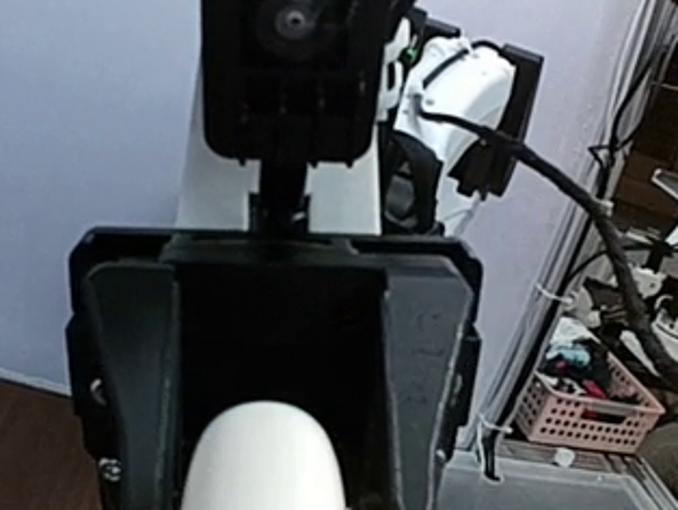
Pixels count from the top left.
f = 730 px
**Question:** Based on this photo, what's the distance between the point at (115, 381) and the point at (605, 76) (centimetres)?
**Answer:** 71 centimetres.

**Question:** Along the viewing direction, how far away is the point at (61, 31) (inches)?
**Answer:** 25 inches.

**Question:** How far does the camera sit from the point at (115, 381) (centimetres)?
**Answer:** 13 centimetres.

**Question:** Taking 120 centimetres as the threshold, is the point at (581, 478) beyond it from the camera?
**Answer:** No.

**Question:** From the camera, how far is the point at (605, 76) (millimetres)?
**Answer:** 721 millimetres.

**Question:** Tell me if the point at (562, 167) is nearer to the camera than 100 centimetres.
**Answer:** Yes.

